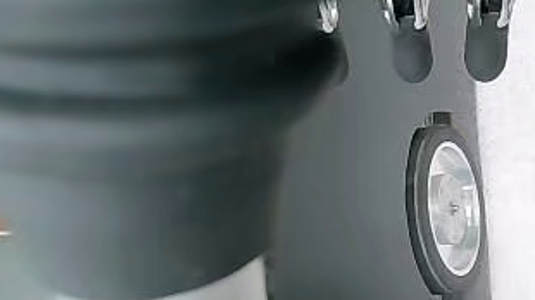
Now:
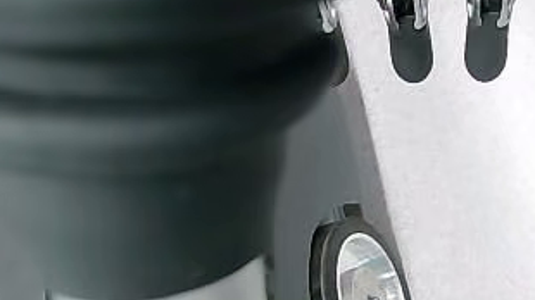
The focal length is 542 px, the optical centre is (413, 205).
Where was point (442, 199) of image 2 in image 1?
[534, 122]
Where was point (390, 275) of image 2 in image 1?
[471, 187]
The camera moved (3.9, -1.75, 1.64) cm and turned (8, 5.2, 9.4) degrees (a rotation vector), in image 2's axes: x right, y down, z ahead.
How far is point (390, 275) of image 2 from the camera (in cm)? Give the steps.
Same point in image 1: (471, 187)
Lens distortion: small
With the camera's turn undone = (471, 187) rotated by (-8, -5.2, -9.4) degrees = (424, 257)
Parallax in x = 424 − 390 = 34 px
Pixels from centre = 424 − 413 = 11 px
Depth = (focal length × move right − pixels from centre × move ahead) / parallax = (542 × 3.9 − 11 × 1.64) / 34 = (2113.8 − 18.04) / 34 = 2095.76 / 34 = 61.6 cm
